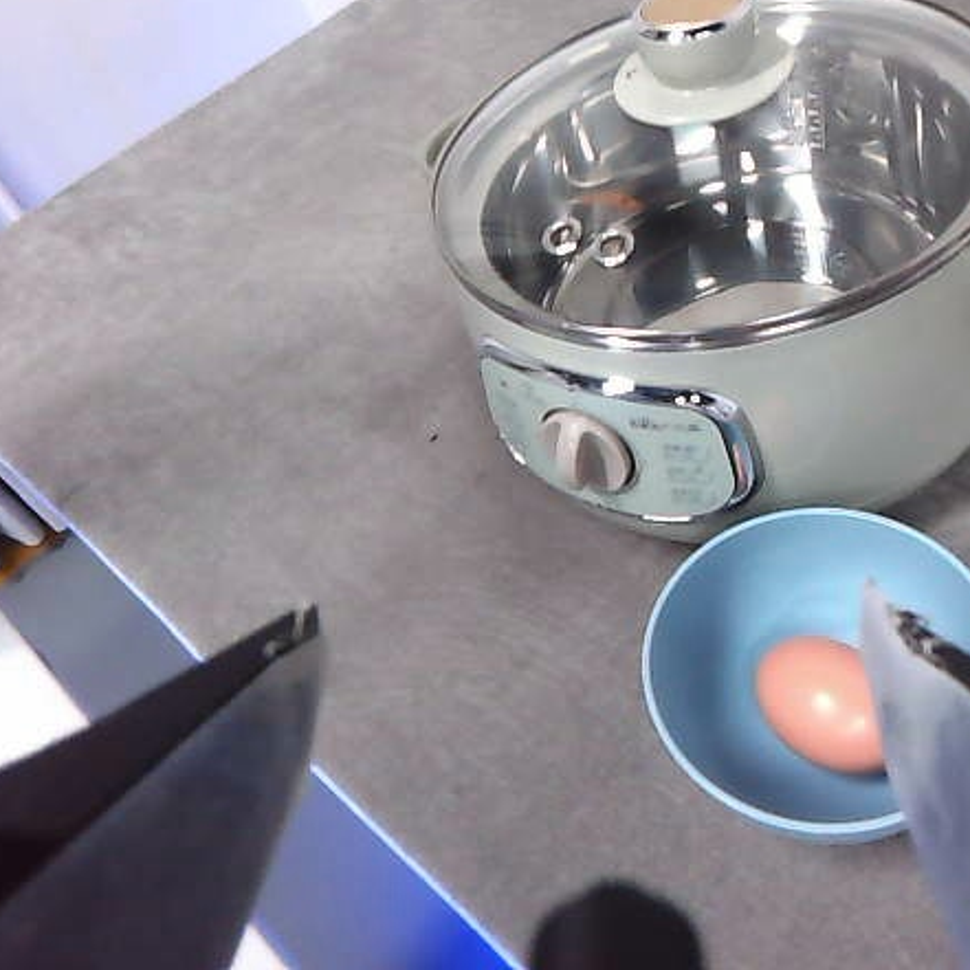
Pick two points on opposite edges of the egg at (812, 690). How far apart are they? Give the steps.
Real span ≈ 4.7 cm
Opposite edges: (799, 635), (832, 768)
Apparent span = √((832 − 799)² + (768 − 635)²) = 137 px
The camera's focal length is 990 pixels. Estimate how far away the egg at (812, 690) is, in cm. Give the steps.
Depth = focal length × real span ÷ apparent span = 990 × 4.7 ÷ 137 = 34.0 cm
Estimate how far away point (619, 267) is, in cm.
48.7
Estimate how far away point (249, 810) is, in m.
0.11
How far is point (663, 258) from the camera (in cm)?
49.7
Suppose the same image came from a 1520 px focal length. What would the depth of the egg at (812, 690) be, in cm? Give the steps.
Depth = focal length × real span ÷ apparent span = 1520 × 4.7 ÷ 137 = 52.1 cm
